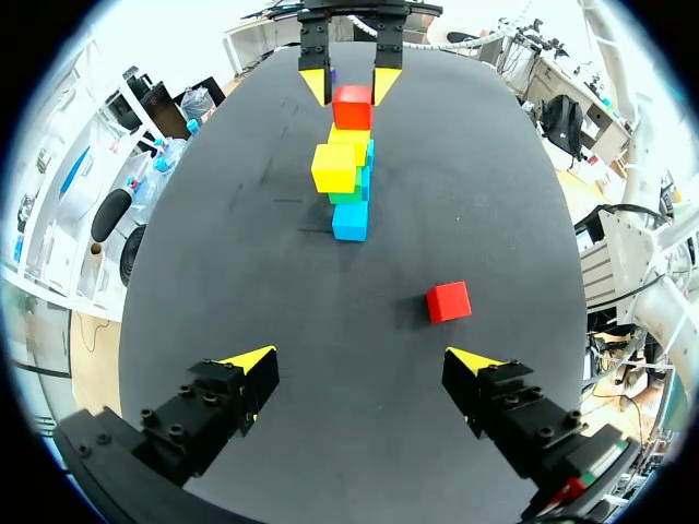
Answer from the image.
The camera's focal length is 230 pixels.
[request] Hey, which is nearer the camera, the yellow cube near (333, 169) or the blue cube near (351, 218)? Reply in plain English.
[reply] Of the yellow cube near (333, 169) and the blue cube near (351, 218), the camera is closer to the yellow cube.
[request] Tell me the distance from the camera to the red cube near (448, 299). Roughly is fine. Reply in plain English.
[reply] The red cube near (448, 299) is at a depth of 19 centimeters.
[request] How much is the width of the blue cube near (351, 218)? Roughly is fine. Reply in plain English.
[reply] The span of the blue cube near (351, 218) from edge to edge is 3 centimeters.
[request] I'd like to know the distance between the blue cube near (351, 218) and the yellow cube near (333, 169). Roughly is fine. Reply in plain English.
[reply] The distance separating the blue cube near (351, 218) and the yellow cube near (333, 169) is roughly 6 centimeters.
